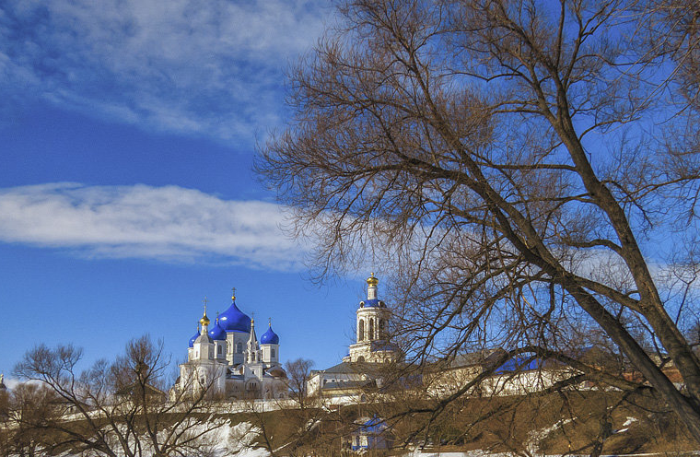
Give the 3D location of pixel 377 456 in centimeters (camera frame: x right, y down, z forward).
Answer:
(66, 560, 1505)

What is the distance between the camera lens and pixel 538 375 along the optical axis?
10.2m

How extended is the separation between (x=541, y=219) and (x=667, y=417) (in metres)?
9.90

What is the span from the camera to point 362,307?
34.1 ft

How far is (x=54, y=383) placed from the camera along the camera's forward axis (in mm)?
19204

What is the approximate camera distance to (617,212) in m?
9.54

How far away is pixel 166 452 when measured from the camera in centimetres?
1889

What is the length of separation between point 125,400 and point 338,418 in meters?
12.2

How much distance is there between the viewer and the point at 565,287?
9049 millimetres

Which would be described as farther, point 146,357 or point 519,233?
point 146,357

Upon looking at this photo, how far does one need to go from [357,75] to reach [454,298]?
11.5 feet

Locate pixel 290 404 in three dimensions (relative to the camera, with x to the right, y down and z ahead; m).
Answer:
(-4.78, 14.09, 49.08)

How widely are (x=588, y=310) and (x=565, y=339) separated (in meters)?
0.76

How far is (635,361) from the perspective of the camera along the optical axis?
9.32m

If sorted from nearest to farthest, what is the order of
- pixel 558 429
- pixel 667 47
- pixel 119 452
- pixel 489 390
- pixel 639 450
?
pixel 667 47 < pixel 489 390 < pixel 558 429 < pixel 639 450 < pixel 119 452

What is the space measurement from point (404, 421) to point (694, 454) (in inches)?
531

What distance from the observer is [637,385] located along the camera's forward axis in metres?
9.83

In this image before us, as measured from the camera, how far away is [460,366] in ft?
32.7

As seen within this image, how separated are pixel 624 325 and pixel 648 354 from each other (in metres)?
1.26

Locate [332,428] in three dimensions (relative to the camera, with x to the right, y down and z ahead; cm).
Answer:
(-33, 366, 1118)

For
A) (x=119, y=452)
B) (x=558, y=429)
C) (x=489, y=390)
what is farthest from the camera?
(x=119, y=452)

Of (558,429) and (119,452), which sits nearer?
(558,429)
